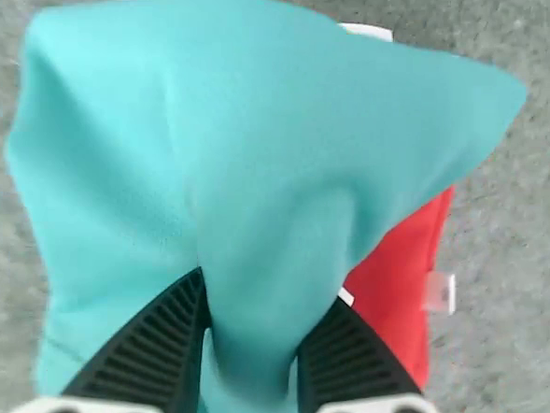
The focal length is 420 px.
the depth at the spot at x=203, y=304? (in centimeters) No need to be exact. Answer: 11 centimeters
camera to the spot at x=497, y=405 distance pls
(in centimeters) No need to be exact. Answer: 28 centimeters
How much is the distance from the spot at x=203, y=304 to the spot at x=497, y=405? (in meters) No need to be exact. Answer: 0.25 meters
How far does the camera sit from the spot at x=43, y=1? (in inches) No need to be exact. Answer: 8 inches
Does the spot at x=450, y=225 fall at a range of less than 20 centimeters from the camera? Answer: nope
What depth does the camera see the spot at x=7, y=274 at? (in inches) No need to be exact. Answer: 9 inches
